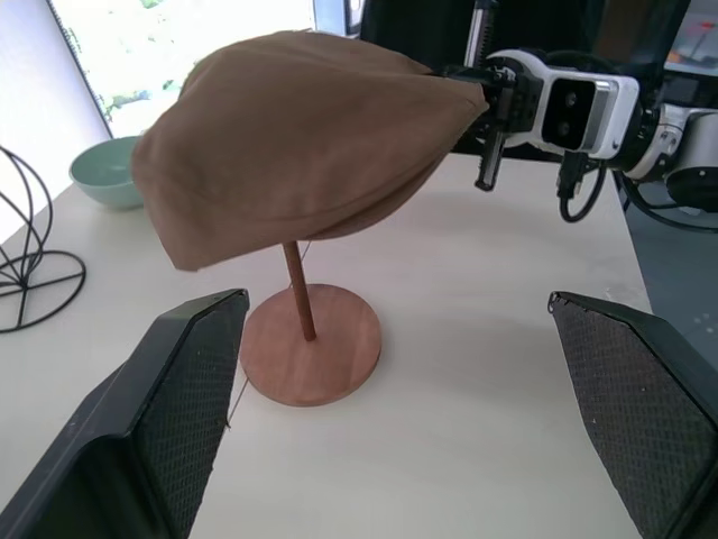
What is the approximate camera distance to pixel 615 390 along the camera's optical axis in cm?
7.8

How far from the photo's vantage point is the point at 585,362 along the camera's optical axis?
0.09 metres

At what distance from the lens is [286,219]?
0.23 meters

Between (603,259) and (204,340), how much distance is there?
0.53 meters

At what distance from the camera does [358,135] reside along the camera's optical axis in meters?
0.23

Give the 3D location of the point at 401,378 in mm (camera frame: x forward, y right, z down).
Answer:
(405, 38, 98)

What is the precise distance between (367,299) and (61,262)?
0.38 metres

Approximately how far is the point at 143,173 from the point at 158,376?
20.4 cm

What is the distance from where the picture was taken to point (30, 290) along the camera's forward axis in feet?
1.64

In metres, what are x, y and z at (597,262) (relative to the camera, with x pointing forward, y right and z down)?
(0.505, 0.274, -0.011)

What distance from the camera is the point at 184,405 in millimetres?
68

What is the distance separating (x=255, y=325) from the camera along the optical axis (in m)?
0.44

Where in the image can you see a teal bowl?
(107, 174)

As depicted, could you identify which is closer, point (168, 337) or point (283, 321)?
point (168, 337)

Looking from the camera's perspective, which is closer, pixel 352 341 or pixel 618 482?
pixel 618 482

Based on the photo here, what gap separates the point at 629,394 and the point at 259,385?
355mm

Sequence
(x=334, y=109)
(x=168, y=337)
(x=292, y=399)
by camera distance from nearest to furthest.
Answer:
(x=168, y=337)
(x=334, y=109)
(x=292, y=399)

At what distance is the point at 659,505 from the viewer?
6.6 cm
